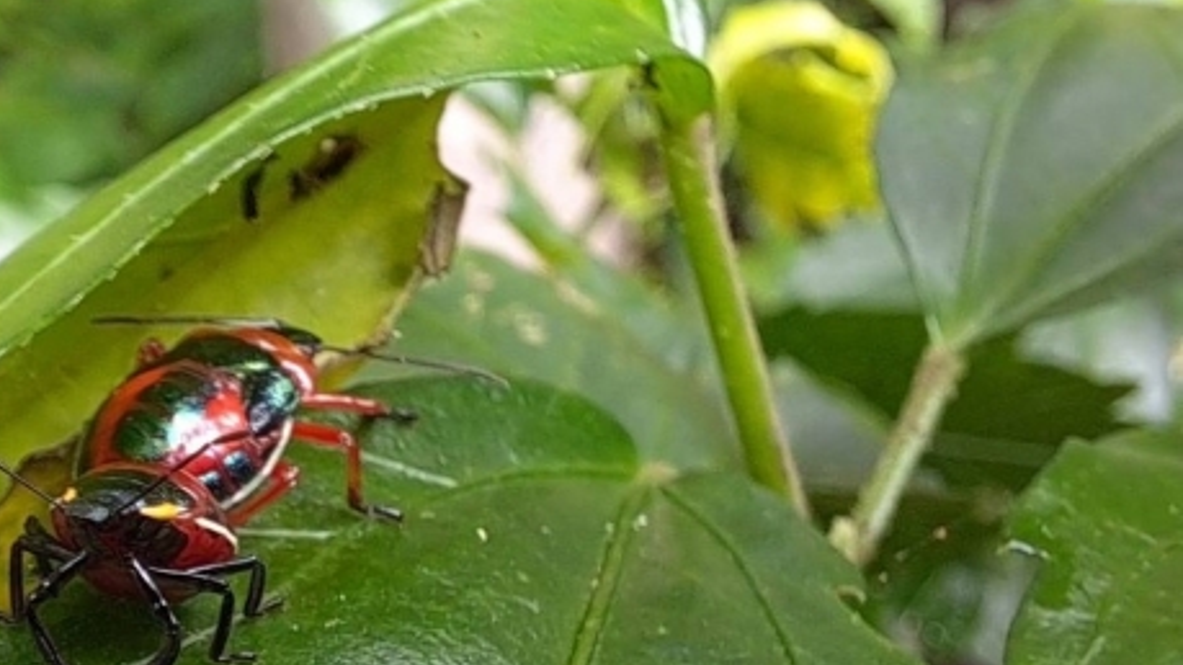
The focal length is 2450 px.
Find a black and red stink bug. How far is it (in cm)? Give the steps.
Pixel: (238, 408)
Edges: (104, 403), (490, 377)
Size in pixels = sqrt((490 - 104)^2 + (403 - 377)^2) = 387 px
Real size ≈ 1.9 cm
Depth = focal length * real size / size in pixels = 2450 * 1.9 / 387 = 12.0 cm
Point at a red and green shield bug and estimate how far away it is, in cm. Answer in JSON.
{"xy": [122, 560], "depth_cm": 11.3}
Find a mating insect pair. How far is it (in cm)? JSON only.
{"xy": [179, 483], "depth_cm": 11.5}
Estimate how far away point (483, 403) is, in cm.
12.6
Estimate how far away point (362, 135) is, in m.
0.120
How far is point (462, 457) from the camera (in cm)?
12.3
